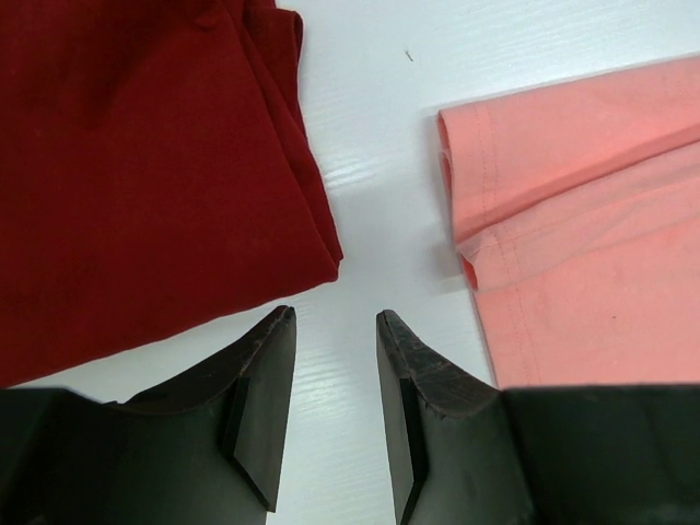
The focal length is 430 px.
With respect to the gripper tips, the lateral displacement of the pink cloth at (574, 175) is 0.12 m right.
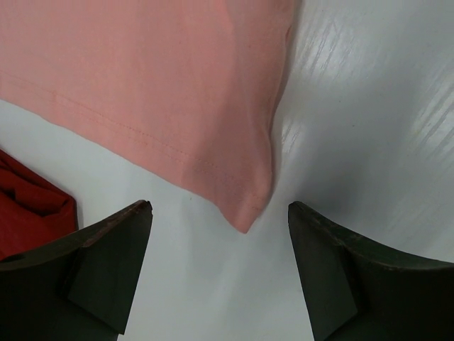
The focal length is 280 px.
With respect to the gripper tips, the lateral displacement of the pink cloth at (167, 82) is 0.03 m left.
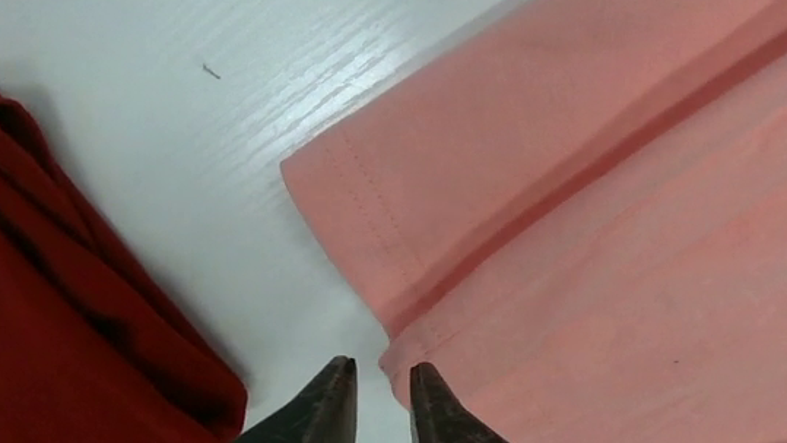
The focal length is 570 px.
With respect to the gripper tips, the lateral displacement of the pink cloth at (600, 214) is 0.06 m right.
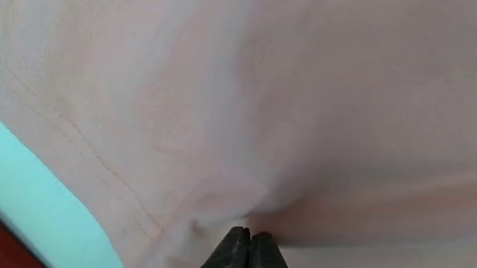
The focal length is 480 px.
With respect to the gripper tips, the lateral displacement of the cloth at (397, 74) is 0.04 m right.
